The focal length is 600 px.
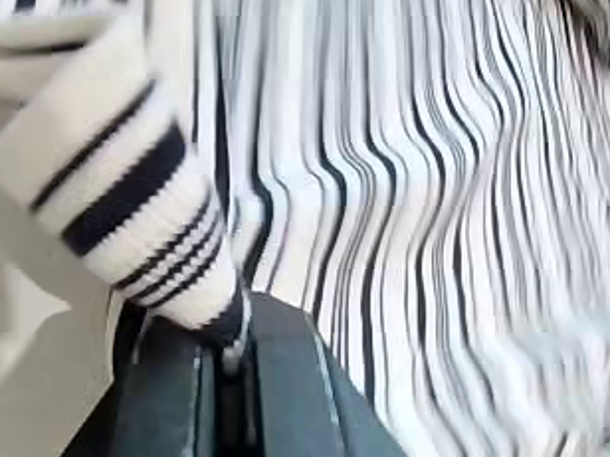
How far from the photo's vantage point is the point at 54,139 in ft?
0.20

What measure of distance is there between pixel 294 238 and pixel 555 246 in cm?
13.3

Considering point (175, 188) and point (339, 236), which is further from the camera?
point (339, 236)

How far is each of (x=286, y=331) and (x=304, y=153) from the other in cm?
8.5

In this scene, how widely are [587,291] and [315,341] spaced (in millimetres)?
190

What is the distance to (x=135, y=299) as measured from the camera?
0.231ft

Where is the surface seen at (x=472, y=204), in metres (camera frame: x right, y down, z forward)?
(0.053, -0.007, 0.202)

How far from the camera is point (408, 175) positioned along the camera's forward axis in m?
0.18

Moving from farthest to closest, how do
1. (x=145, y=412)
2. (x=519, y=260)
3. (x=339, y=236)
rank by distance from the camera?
(x=519, y=260)
(x=339, y=236)
(x=145, y=412)

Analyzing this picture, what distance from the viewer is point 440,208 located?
187 millimetres

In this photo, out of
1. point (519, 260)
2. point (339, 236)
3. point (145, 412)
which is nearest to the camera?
point (145, 412)

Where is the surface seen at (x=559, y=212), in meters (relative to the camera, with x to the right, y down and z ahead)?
(0.098, -0.005, 0.248)

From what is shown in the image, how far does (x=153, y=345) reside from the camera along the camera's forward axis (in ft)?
0.23

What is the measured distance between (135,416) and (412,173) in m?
0.13

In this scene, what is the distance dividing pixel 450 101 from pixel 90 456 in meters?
0.19

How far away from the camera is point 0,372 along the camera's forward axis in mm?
106

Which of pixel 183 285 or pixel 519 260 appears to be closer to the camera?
pixel 183 285

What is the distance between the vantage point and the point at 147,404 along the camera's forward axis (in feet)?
0.21

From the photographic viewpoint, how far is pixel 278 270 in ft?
0.45

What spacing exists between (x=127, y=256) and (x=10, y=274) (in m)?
0.06

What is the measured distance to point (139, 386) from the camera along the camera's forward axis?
0.07 m

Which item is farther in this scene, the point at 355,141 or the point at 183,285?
the point at 355,141

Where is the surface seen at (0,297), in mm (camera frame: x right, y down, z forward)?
(-59, 13, 112)
